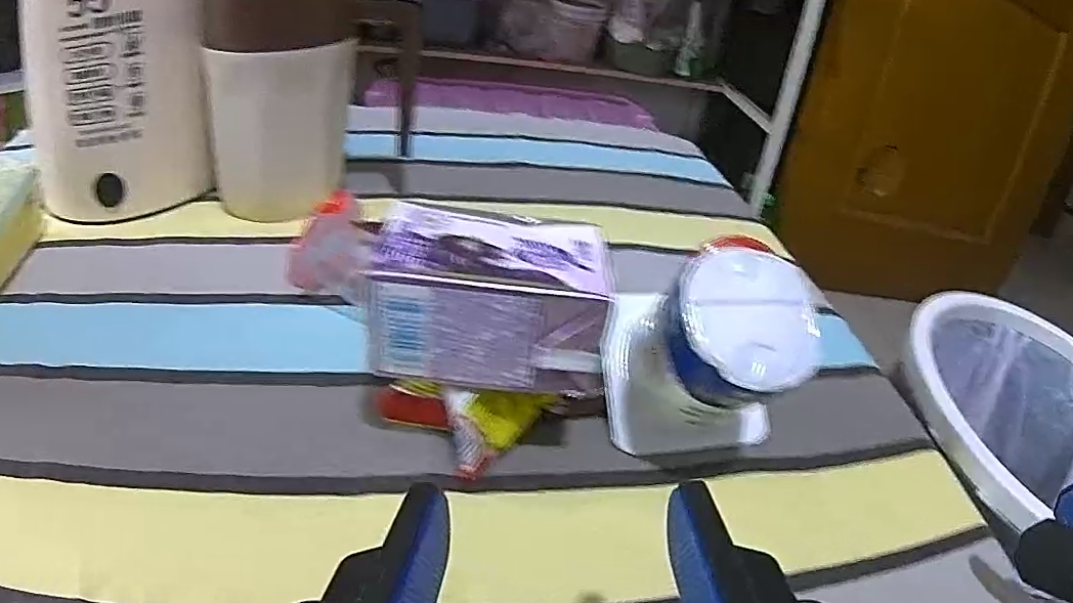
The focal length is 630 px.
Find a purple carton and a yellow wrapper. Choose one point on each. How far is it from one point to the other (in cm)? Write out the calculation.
Purple carton: pixel (483, 314), depth ~ 17.6 cm
Yellow wrapper: pixel (494, 422), depth ~ 20.2 cm
Difference in the image plane ~ 3.4 cm
Depth difference = 20.2 - 17.6 = 2.6 cm
Distance = sqrt(difference in the image plane**2 + depth difference**2) = sqrt(3.4**2 + 2.6**2) = 4.3 cm
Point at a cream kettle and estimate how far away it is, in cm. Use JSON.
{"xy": [110, 77], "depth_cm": 24.4}
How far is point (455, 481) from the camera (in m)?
0.20
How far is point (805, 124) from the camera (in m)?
1.16
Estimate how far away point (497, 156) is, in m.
0.42
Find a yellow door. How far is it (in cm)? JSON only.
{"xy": [970, 5], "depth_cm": 98.1}
